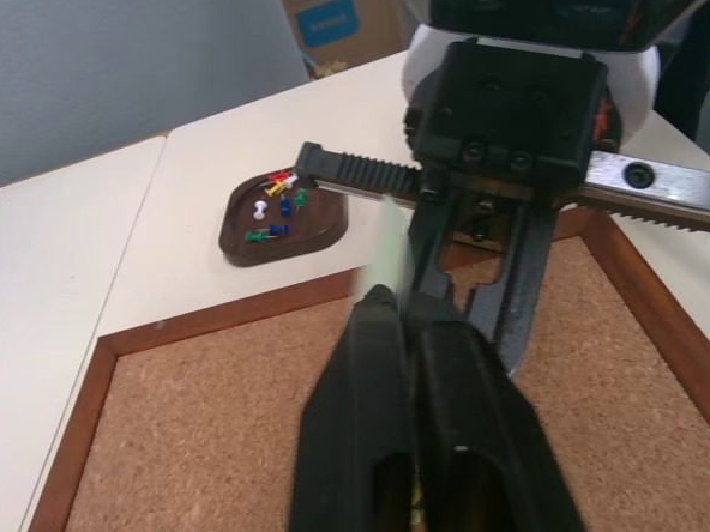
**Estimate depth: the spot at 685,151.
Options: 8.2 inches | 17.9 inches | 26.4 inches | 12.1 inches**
12.1 inches

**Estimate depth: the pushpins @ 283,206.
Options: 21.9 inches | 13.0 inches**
13.0 inches

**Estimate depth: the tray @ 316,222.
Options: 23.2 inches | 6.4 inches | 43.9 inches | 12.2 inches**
12.2 inches

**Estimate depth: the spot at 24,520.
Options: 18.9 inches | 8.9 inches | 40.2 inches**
8.9 inches

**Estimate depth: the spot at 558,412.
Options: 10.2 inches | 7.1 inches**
7.1 inches

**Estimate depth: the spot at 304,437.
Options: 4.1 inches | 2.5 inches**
2.5 inches

